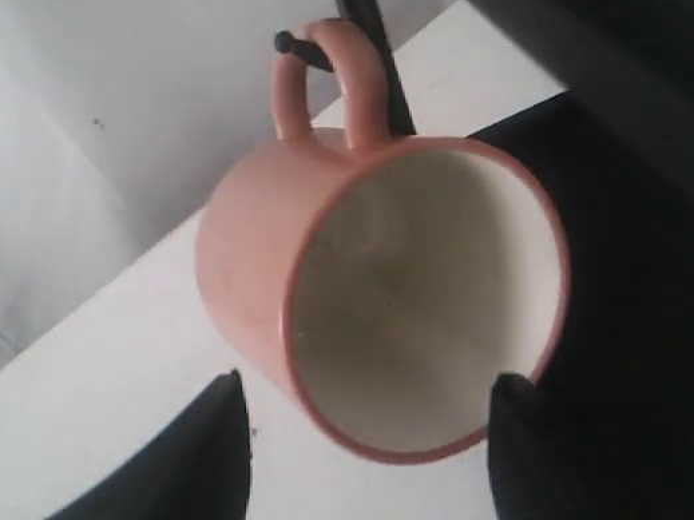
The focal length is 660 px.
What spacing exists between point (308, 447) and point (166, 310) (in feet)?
0.689

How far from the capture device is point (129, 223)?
669 millimetres

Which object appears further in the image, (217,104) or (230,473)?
(217,104)

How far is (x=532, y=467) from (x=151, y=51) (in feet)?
1.965

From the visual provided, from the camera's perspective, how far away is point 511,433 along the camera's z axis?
0.333 feet

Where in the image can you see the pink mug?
[403,301]

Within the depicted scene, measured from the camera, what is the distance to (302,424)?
441mm

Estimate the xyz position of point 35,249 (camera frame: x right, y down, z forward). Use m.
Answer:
(-0.290, -0.010, 0.625)

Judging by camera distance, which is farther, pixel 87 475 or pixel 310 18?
pixel 310 18

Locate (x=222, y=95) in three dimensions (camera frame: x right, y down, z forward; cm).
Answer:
(-12.7, -16.8, 67.1)

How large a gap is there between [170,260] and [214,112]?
6.36 inches

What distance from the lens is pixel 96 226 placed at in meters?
0.650

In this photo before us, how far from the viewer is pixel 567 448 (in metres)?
0.088

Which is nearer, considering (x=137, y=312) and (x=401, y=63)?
(x=137, y=312)

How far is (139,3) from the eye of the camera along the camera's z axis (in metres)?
0.585

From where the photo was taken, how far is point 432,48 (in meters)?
0.743

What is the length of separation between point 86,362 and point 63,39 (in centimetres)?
27.4

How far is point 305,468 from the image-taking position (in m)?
0.417

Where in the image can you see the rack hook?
(289, 44)
